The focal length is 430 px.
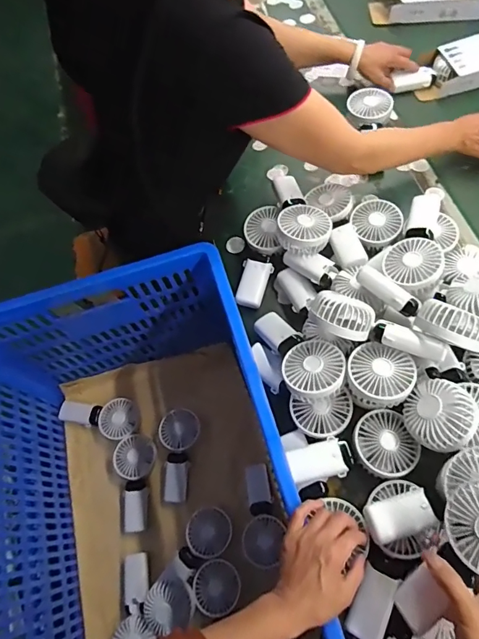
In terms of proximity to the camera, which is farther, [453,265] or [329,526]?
[453,265]

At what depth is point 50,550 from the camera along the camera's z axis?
0.788m

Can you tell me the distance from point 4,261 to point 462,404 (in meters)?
1.513

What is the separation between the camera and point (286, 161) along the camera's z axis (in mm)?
851

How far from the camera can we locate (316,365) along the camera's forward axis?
1.926 feet

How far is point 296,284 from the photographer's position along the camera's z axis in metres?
0.700

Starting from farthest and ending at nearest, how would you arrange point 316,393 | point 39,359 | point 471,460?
1. point 39,359
2. point 316,393
3. point 471,460

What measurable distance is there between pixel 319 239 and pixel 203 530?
0.582 metres

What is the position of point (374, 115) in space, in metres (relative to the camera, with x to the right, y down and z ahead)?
(0.265, -0.399, 0.815)

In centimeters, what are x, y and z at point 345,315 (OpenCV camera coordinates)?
(13.9, -0.5, 55.5)

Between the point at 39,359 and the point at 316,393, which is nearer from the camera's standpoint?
the point at 316,393

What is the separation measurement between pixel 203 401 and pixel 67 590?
1.366ft

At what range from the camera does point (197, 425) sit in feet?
2.971

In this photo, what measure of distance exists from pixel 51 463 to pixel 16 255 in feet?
3.008

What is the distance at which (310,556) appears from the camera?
47.5cm

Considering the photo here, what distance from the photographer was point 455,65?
2.678 ft

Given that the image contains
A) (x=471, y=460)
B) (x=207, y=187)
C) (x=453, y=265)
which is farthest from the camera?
(x=207, y=187)

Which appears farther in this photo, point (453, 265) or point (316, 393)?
point (453, 265)

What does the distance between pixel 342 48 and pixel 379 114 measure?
152 millimetres

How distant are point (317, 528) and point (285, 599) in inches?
3.05

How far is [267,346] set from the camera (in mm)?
656

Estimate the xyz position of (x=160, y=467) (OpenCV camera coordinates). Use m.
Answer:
(-0.161, 0.304, 0.908)

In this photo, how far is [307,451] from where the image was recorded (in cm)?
58.6
